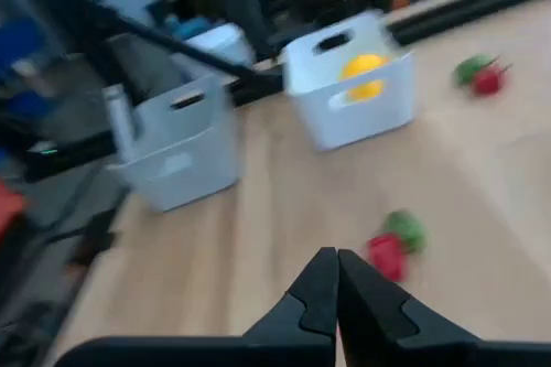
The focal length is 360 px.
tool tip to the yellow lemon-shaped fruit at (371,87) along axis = 12.1 in
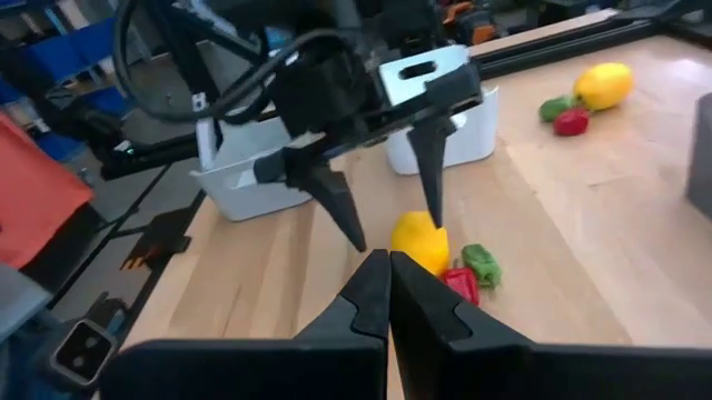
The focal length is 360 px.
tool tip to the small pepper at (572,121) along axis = 12.3 in
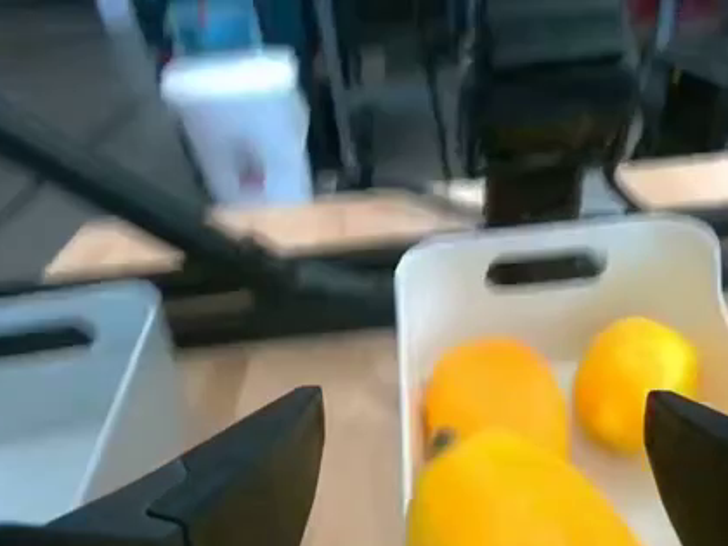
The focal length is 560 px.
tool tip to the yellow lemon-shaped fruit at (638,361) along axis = 4.2 in
